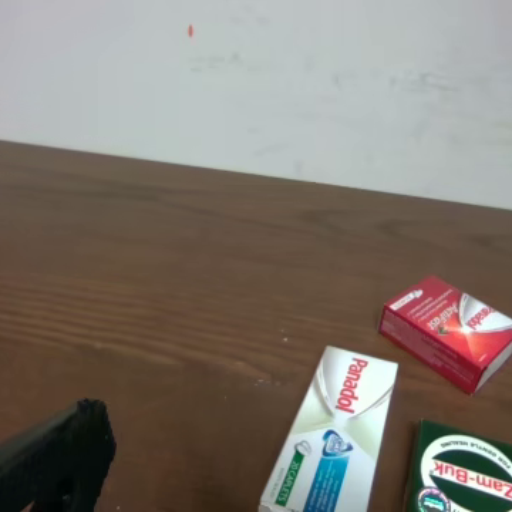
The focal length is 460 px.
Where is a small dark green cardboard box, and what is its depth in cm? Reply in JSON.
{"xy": [472, 477], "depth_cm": 24.5}
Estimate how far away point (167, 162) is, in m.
0.618
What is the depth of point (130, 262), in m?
0.422
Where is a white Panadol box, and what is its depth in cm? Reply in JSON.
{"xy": [320, 482], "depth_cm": 23.1}
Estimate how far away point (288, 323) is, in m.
0.373
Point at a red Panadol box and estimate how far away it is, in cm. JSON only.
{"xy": [460, 334], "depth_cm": 33.8}
